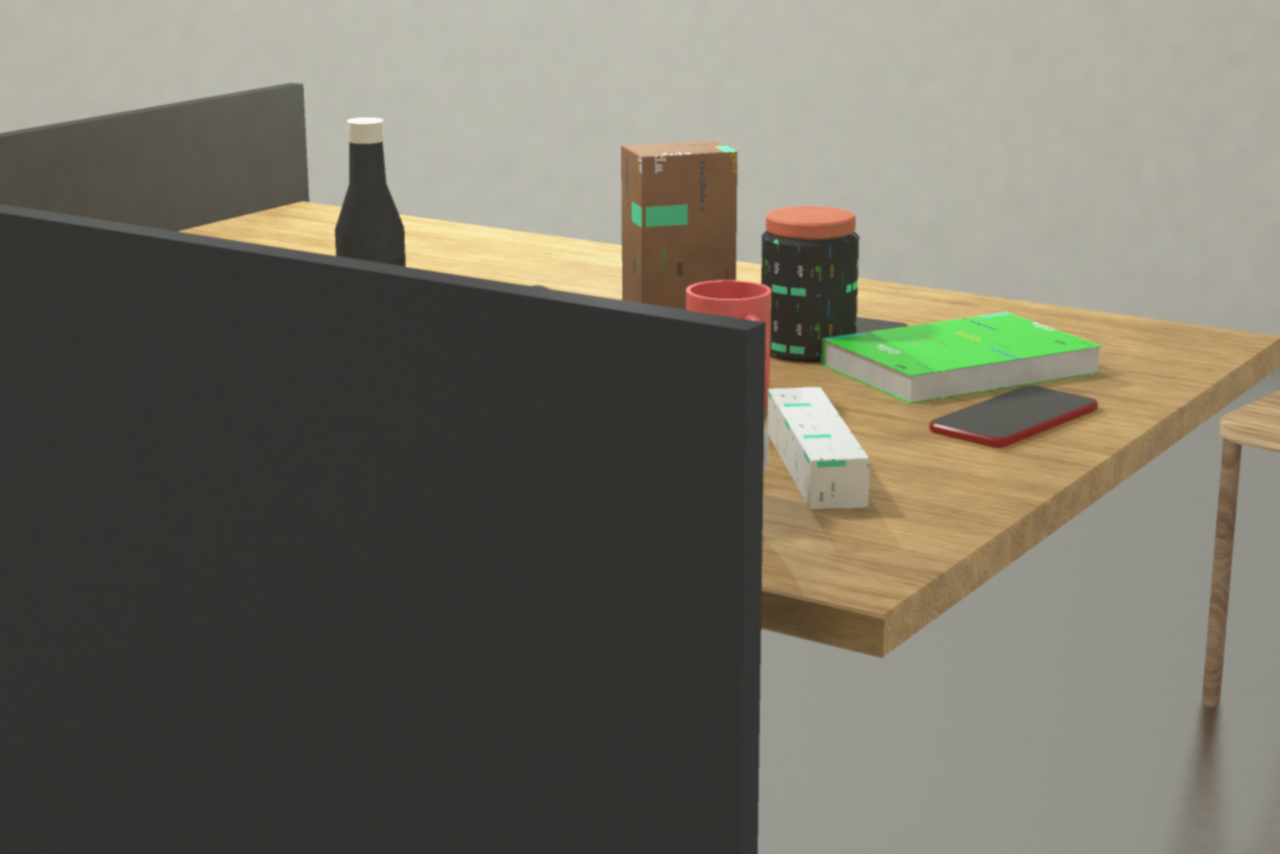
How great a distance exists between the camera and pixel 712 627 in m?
1.168

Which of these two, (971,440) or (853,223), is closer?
(971,440)

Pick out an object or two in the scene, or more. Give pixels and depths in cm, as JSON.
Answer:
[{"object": "book", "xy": [960, 357], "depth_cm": 183.0}, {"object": "phone", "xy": [1013, 416], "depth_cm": 172.0}]

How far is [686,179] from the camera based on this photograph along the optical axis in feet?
6.496

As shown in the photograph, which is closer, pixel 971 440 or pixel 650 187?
pixel 971 440

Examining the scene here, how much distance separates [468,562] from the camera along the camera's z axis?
49.48 inches

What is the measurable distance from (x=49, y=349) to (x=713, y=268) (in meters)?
0.763

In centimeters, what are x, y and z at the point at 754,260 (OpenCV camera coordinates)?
(27.4, -39.8, 503.7)

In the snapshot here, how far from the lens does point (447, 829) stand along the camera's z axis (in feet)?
4.342

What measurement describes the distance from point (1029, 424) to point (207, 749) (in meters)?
0.700

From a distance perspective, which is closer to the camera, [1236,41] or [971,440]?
[971,440]

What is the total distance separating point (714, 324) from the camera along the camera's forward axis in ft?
3.669

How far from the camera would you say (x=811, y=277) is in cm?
188.0

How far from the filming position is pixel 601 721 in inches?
48.43

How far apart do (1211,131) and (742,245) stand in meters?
1.143

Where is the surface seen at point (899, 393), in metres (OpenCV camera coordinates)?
(0.222, -0.029, 1.799)

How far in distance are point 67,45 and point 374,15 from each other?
27.75 inches

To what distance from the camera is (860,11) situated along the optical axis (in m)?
4.874
